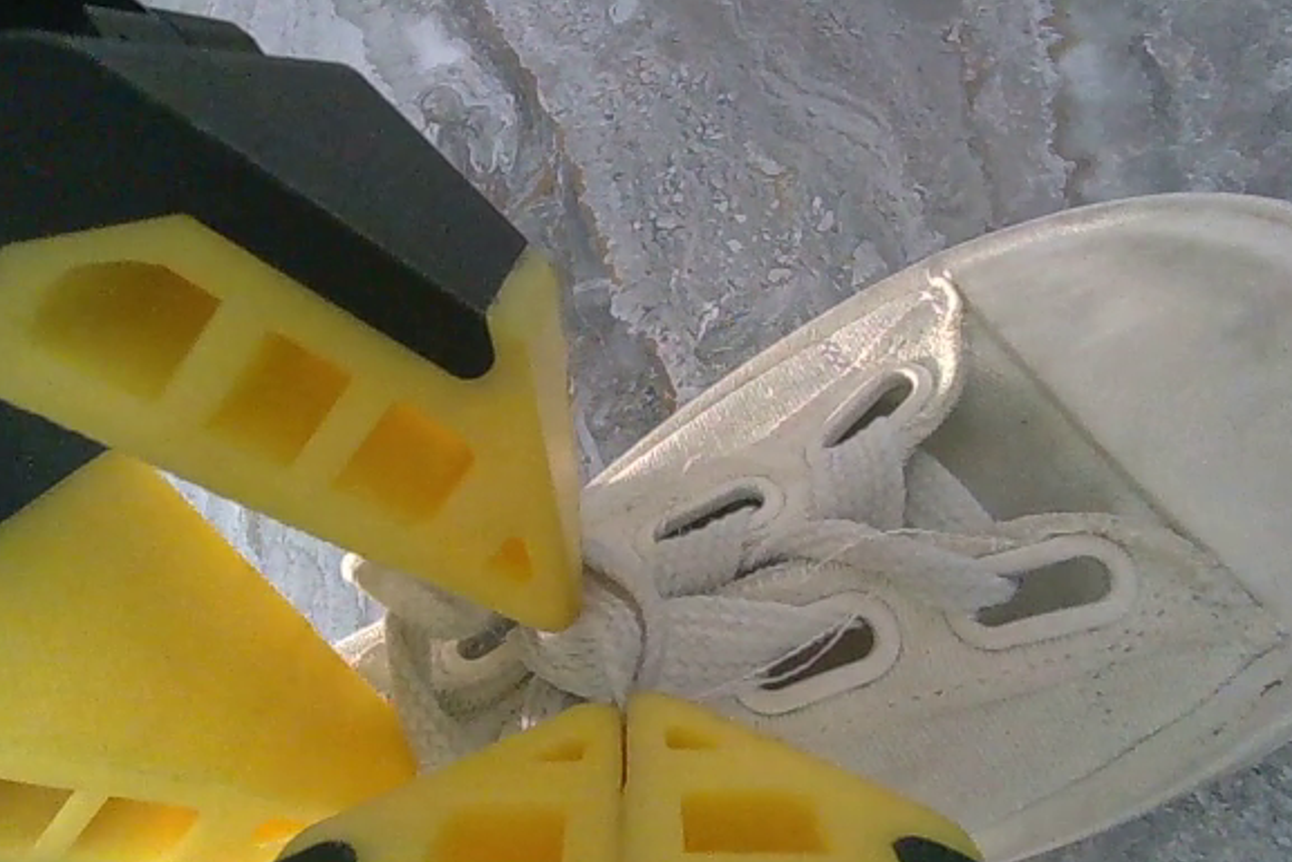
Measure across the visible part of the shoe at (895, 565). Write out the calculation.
True size ≈ 8.8 cm
Edge pixels: (789, 337), (1031, 854)
Size in pixels = √((1031 - 789)² + (854 - 337)²) = 571 px
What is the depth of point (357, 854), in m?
0.063
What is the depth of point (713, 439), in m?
0.152
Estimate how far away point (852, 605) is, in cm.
11.7
